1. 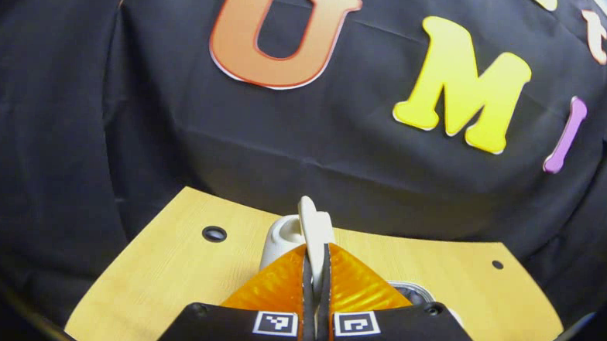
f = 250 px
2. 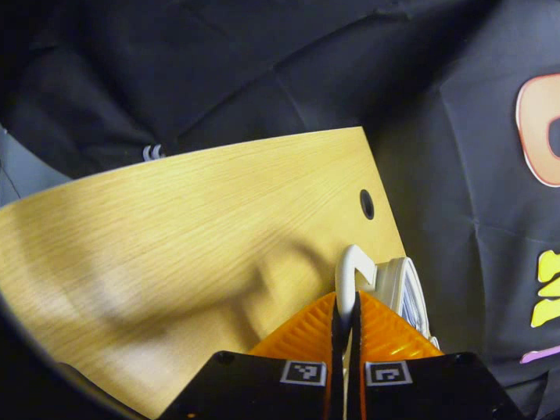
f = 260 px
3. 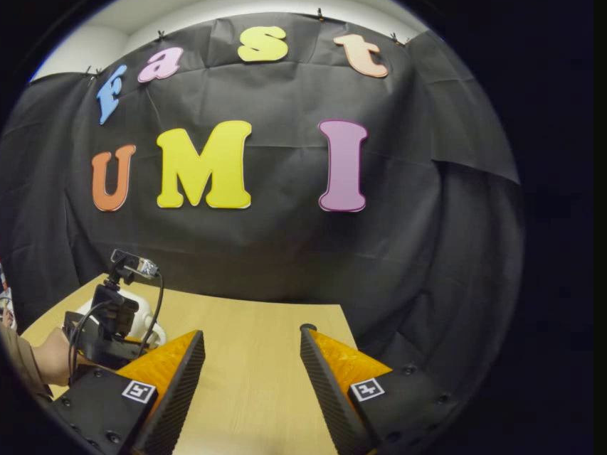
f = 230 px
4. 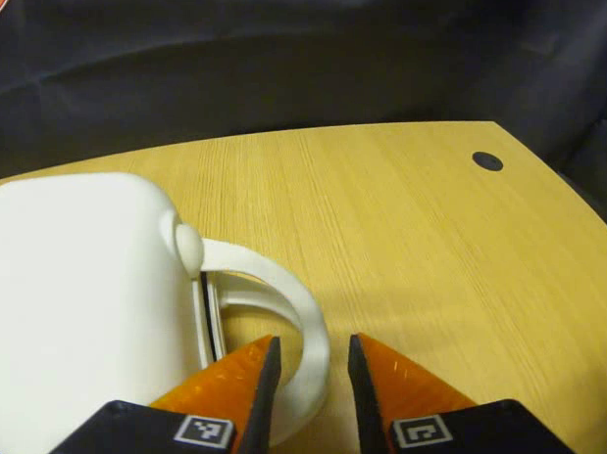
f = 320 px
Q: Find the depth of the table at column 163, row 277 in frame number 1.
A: Around 33.7 centimeters.
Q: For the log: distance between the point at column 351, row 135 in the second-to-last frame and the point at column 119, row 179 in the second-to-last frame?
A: 87.7 centimeters or so.
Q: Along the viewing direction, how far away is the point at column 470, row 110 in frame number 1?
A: The point at column 470, row 110 in frame number 1 sits about 45.7 centimeters away.
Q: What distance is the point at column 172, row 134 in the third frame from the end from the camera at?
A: 60.0 centimeters or so.
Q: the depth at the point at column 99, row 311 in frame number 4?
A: Close to 11.2 centimeters.
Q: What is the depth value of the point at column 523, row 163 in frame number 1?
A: It's roughly 49.6 centimeters from the lens.
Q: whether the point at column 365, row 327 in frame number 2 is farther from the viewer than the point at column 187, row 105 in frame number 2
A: no
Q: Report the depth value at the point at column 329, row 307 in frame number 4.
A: Roughly 27.4 centimeters from the viewpoint.
